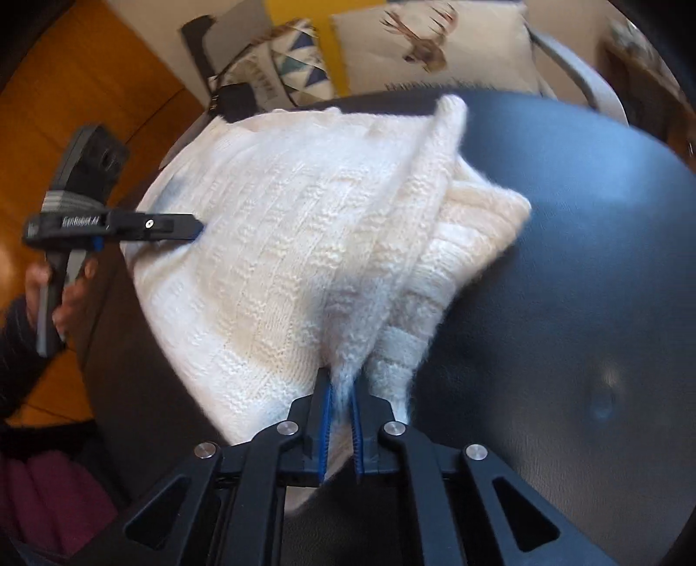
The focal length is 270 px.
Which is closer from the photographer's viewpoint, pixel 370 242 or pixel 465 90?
pixel 370 242

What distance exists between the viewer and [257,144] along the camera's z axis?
22.5cm

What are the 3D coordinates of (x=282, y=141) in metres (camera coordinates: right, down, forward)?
(-0.055, -0.150, 0.211)

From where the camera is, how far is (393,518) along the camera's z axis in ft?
0.310

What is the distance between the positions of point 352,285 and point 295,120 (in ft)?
0.729

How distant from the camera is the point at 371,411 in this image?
8.2cm

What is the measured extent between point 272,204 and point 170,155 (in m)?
0.889

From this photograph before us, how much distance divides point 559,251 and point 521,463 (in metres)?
0.112

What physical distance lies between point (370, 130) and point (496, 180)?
100 millimetres

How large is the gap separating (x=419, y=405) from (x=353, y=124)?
21.4 centimetres

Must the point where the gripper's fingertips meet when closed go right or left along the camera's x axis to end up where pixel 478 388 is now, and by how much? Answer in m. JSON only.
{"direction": "right", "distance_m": 0.062}

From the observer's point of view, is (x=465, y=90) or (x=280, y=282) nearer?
(x=280, y=282)

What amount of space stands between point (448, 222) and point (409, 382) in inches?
3.02

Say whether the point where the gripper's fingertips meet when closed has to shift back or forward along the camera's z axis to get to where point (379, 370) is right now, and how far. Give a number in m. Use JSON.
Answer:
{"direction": "back", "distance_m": 0.023}

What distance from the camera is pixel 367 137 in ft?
0.553

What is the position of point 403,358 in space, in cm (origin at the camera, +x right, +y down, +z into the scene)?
(2.5, 2.2, 10.8)

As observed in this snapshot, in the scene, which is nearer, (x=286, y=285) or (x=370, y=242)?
(x=370, y=242)

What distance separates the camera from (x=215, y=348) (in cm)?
15.1

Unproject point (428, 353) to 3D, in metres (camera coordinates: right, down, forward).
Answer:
(0.041, 0.024, 0.123)

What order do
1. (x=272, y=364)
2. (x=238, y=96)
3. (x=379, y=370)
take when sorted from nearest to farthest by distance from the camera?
1. (x=379, y=370)
2. (x=272, y=364)
3. (x=238, y=96)

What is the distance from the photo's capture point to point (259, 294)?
14.9 cm

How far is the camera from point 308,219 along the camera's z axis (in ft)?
0.498

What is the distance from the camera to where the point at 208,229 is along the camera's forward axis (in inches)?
8.03

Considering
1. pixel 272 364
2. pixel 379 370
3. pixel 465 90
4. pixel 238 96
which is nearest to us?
pixel 379 370

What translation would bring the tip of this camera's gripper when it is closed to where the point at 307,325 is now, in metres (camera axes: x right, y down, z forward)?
(-0.018, -0.026, 0.000)

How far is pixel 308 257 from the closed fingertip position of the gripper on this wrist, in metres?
0.066

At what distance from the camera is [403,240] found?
0.358 ft
